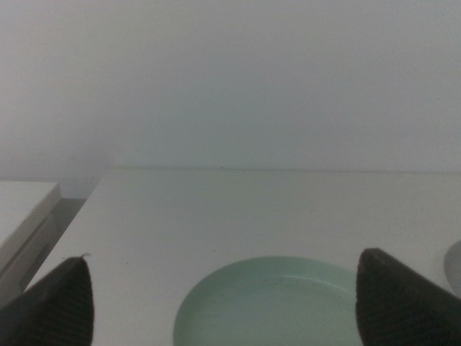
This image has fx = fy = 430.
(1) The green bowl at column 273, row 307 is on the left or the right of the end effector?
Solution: right
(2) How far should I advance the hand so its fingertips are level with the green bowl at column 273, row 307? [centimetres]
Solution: about 21.1 centimetres
